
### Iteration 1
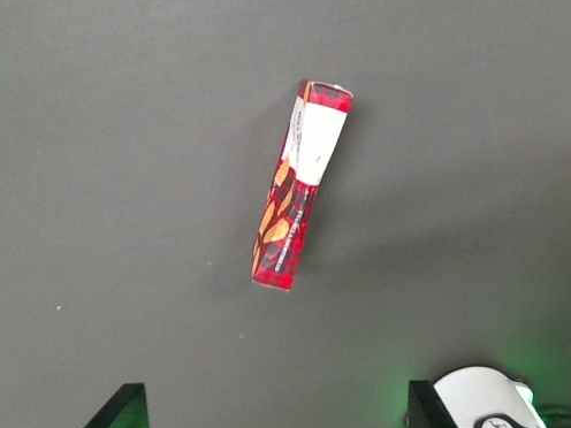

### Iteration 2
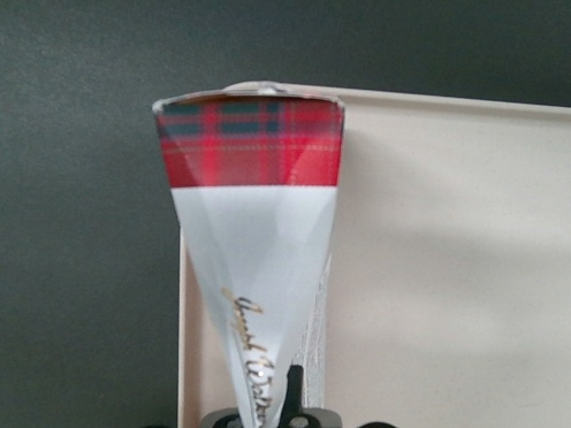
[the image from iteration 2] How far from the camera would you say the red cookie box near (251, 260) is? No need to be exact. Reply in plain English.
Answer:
Maybe 0.11 meters.
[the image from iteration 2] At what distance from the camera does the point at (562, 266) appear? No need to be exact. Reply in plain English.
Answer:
Approximately 0.23 meters.
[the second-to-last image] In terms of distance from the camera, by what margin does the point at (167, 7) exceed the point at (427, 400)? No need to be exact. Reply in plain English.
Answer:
0.36 meters, approximately.
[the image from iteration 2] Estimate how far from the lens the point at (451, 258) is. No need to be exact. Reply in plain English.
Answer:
Close to 0.23 meters.
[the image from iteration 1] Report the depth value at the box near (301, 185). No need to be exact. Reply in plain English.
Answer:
It's 0.43 meters away.
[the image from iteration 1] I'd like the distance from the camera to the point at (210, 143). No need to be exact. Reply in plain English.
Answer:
The point at (210, 143) sits about 0.53 meters away.
